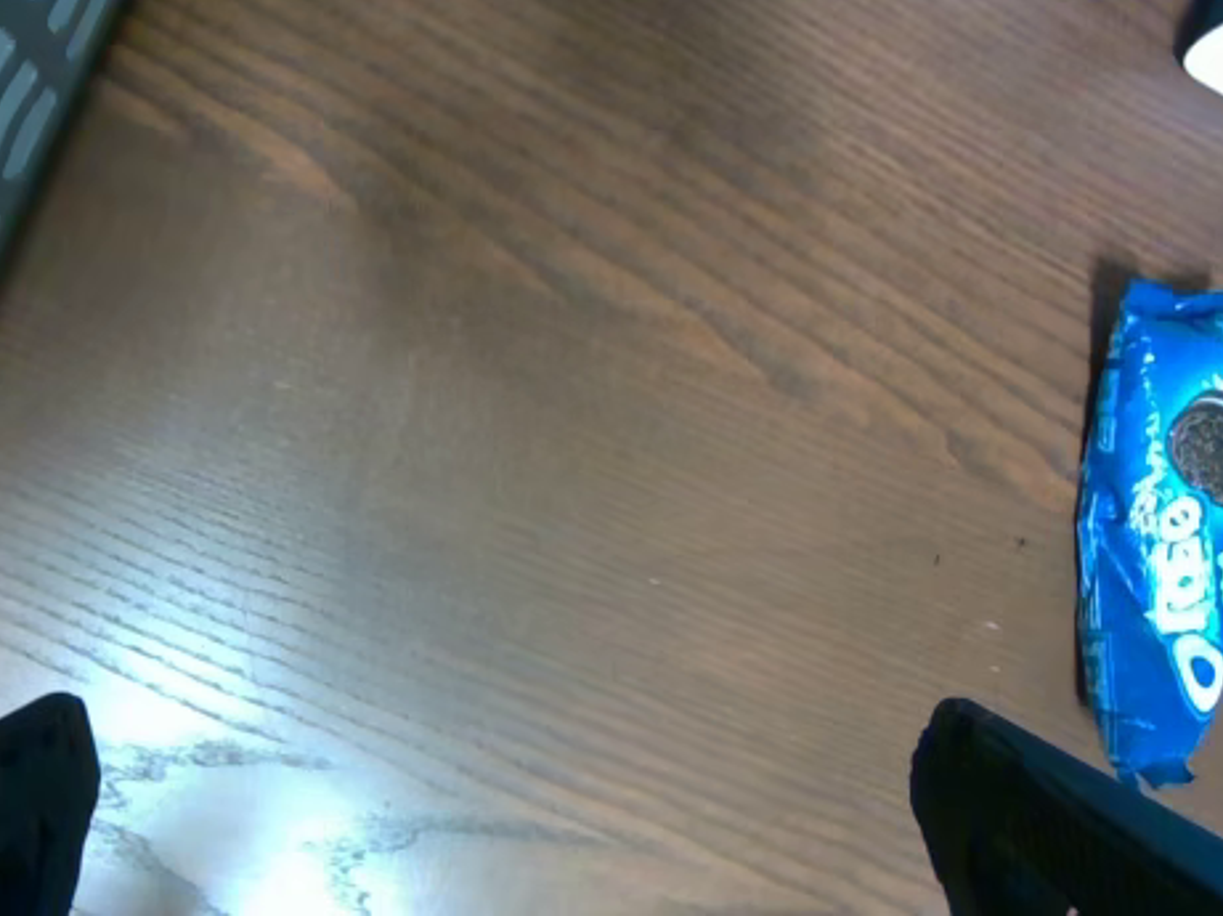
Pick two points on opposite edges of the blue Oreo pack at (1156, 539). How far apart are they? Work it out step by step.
True size ~ 20.1 cm
Opposite edges: (1153, 784), (1161, 288)
Apparent size = sqrt((1161 - 1153)**2 + (784 - 288)**2) = 496 px
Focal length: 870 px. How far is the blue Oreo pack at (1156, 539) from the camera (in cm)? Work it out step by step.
Depth = focal length * true size / apparent size = 870 * 20.1 / 496 = 35.3 cm
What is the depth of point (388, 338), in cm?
29.5
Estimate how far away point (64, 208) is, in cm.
27.4
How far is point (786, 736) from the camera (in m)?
0.333
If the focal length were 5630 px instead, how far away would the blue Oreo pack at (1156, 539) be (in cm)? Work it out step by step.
Depth = focal length * true size / apparent size = 5630 * 20.1 / 496 = 228.2 cm
